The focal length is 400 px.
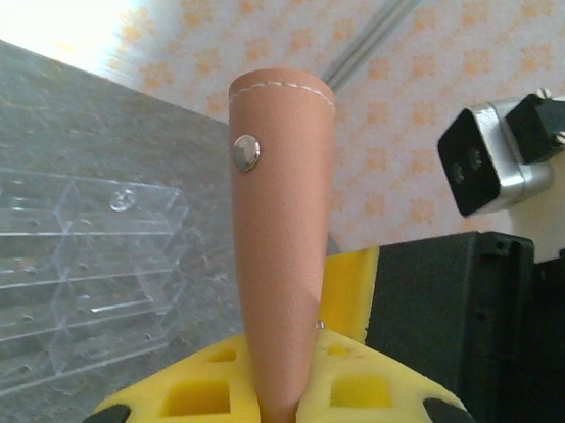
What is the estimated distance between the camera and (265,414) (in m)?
0.062

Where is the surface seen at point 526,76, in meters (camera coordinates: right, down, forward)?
(0.408, -0.226, 0.661)

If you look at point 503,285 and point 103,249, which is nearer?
point 503,285

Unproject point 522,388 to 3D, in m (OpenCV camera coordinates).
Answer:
(0.071, 0.053, 0.119)

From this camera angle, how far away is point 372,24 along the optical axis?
31.86 inches

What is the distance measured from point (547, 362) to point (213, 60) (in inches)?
27.11

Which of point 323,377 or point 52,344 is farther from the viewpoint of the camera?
point 52,344

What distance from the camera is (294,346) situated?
6.9cm

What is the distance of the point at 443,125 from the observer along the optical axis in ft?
2.410

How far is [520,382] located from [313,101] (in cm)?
10.8

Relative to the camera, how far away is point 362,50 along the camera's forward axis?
825 mm

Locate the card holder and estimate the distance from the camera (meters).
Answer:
(276, 225), 0.071 meters

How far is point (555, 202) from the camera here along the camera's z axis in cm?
14.8

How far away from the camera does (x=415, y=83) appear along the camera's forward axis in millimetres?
775

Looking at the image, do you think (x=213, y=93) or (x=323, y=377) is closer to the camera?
(x=323, y=377)

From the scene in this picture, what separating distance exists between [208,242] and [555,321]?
1.403 ft

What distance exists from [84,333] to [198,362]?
0.928ft

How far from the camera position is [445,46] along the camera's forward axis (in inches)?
29.30
